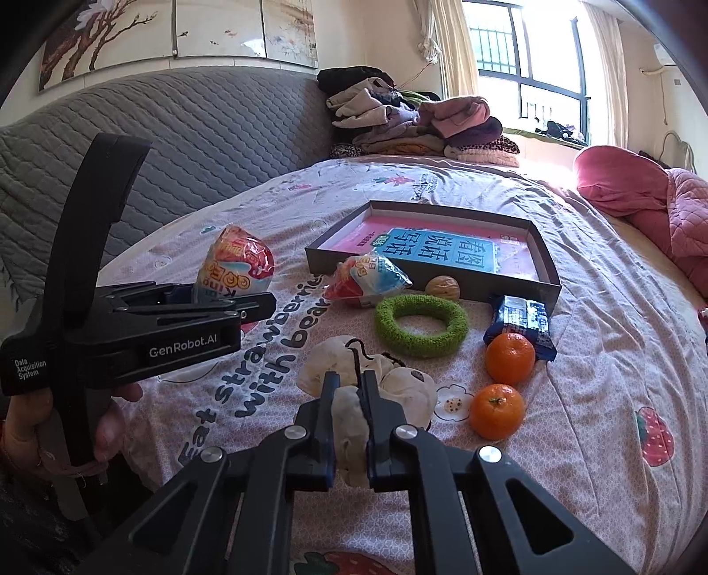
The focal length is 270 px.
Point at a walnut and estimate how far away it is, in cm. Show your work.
Pixel: (442, 287)
Endpoints: (427, 283), (460, 290)
Size in the image = √((460 − 427)² + (290 − 283)²) = 34 px
True size ≈ 3.3 cm
Distance from the camera = focal length × true size / size in the image = 270 × 3.3 / 34 = 26.2 cm
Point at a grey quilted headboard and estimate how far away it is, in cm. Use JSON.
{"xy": [198, 128], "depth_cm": 63.5}
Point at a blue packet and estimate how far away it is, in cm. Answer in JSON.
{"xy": [519, 318], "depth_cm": 20.0}
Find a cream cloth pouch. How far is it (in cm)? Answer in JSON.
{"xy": [407, 392], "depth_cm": 12.8}
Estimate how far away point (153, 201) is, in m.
0.57
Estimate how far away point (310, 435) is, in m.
0.08
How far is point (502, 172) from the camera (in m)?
0.73
